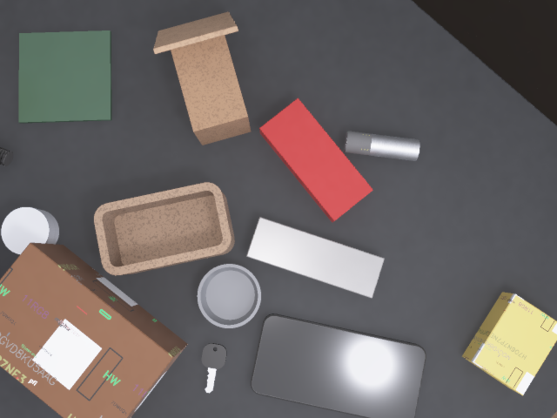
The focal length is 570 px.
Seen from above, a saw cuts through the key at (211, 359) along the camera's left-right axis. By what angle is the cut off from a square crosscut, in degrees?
8 degrees
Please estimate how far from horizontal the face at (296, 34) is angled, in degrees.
0 degrees
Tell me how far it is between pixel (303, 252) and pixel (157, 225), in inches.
6 inches
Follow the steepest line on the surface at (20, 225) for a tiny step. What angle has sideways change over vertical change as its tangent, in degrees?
90 degrees
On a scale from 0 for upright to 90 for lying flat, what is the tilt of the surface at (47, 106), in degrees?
90 degrees
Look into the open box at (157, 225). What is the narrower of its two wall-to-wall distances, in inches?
2 inches
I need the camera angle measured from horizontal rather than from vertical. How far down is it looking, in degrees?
85 degrees
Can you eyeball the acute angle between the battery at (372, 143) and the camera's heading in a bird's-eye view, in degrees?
84 degrees
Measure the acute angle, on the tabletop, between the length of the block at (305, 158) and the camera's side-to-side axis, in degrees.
51 degrees
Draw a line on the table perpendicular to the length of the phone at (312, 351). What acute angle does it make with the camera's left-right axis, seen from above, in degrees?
80 degrees
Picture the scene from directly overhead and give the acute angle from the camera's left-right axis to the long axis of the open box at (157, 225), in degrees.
12 degrees
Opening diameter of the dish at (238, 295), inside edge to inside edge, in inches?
2 inches
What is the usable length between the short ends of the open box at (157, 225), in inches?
4 inches
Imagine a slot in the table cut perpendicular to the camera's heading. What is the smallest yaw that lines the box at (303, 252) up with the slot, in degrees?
18 degrees
